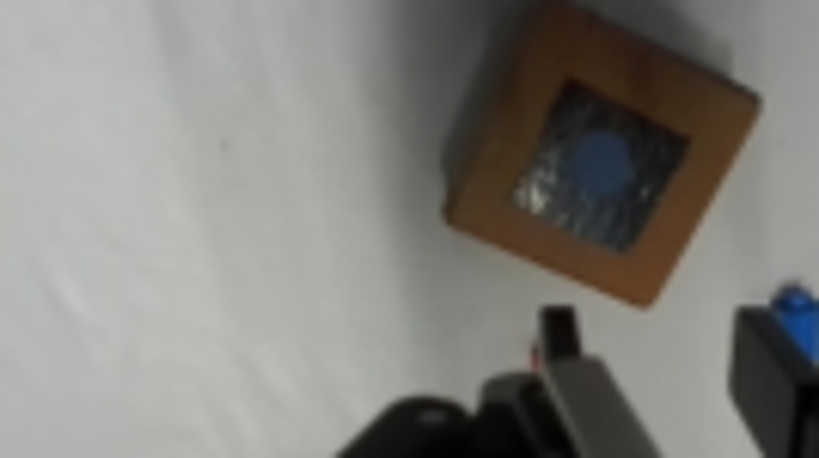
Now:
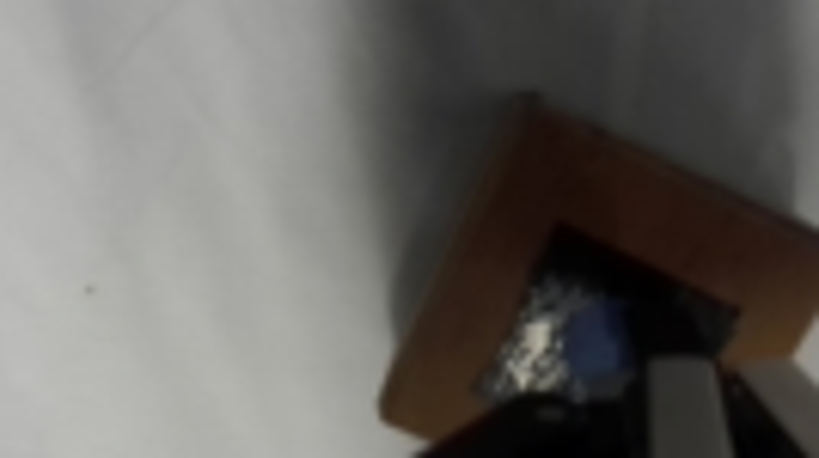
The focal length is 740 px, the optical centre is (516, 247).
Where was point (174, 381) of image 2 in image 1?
[285, 215]
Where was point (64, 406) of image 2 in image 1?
[204, 234]
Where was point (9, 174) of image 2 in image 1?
[170, 58]
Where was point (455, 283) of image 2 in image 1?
[497, 122]
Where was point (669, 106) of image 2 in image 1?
[642, 7]
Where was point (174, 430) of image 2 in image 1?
[284, 252]
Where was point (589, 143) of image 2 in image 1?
[588, 22]
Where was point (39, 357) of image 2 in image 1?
[188, 197]
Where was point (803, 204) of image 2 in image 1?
[738, 79]
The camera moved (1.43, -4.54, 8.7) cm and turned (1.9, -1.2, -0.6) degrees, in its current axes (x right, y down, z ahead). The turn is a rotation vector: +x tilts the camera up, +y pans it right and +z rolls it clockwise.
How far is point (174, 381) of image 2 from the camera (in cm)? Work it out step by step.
Same point in image 1: (285, 215)
Lens distortion: small
Without the rotation = (285, 215) rotated by (-1.9, 1.2, 0.6) degrees = (302, 237)
Shift in y = 237 − 381 = -144 px
Pixels from centre = 237 − 247 = -10 px
Depth = (focal length × move down − pixels from centre × move ahead) / shift = (740 × (-4.54) − (-10) × 8.7) / (-144) = (-3359.6 − (-87)) / (-144) = -3272.6 / (-144) = 22.7 cm
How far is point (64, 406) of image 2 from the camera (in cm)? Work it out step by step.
Same point in image 1: (204, 234)
Lens distortion: small
Without the rotation = (204, 234) rotated by (-1.9, 1.2, 0.6) degrees = (222, 255)
Shift in x = 222 − 64 = 158 px
Pixels from centre = 222 − 516 = -294 px
Depth = (focal length × move right − pixels from centre × move ahead) / shift = (740 × 1.43 − (-294) × 8.7) / 158 = (1058.2 − (-2557.8)) / 158 = 3616 / 158 = 22.9 cm
